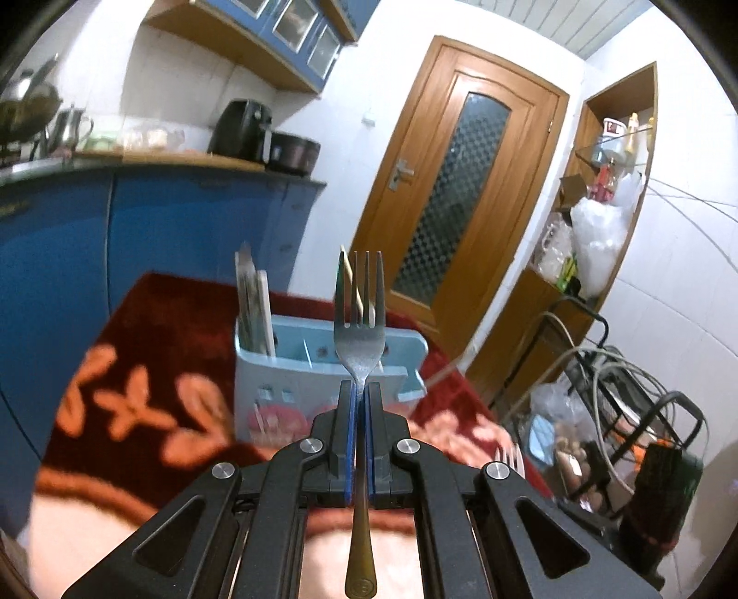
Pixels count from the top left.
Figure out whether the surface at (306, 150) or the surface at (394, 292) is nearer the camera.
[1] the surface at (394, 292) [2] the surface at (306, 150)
2
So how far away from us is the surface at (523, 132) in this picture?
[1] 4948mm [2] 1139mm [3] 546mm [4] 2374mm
2
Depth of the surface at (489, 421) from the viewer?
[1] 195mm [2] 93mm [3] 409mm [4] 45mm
3
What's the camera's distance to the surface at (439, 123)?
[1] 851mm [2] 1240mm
2
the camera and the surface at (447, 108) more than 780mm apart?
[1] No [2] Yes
2
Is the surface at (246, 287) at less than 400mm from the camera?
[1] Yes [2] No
1
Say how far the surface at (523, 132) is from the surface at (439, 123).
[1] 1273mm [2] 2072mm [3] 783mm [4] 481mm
4
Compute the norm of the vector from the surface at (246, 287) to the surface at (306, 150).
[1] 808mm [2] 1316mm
2
